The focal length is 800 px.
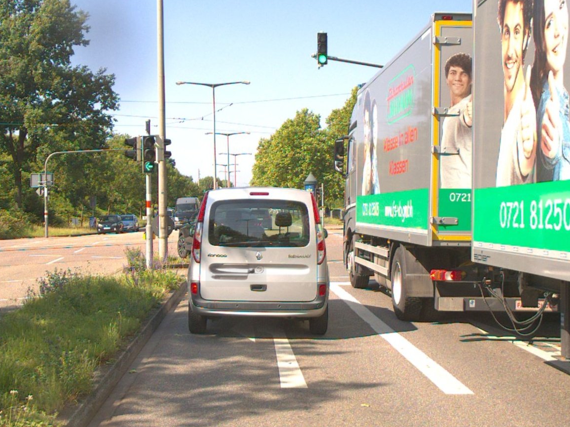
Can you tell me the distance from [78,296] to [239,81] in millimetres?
48293

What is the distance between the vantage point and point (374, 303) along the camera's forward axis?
13509 mm

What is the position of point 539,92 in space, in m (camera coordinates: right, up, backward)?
(1.99, 0.90, -6.35)

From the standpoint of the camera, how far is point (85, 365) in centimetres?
647

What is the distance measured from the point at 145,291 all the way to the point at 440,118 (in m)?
5.29

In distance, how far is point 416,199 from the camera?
30.8ft

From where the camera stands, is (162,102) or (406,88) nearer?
(406,88)

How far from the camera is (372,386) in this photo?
7166mm

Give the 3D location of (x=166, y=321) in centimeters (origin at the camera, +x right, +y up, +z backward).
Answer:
(-163, -142, -1092)

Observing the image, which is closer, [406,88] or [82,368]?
[82,368]

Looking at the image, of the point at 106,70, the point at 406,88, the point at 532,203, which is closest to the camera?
the point at 532,203

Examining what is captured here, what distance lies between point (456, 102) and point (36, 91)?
65.3m

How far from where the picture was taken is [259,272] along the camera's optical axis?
9.39 meters

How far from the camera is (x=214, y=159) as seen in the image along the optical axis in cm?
5717

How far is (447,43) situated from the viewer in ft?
30.9

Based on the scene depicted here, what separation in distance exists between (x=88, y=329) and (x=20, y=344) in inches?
50.4

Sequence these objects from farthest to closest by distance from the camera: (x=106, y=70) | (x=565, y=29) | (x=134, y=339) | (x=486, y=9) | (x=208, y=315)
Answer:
(x=106, y=70) > (x=208, y=315) > (x=134, y=339) > (x=486, y=9) > (x=565, y=29)

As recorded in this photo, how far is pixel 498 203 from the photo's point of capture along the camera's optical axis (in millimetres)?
7220

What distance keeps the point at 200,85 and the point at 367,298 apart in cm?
4457

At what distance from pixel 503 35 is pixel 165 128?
15.1 m

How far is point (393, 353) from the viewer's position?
8784mm

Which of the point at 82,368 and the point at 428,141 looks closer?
the point at 82,368

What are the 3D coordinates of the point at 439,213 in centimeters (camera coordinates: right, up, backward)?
(179, -1, -940)
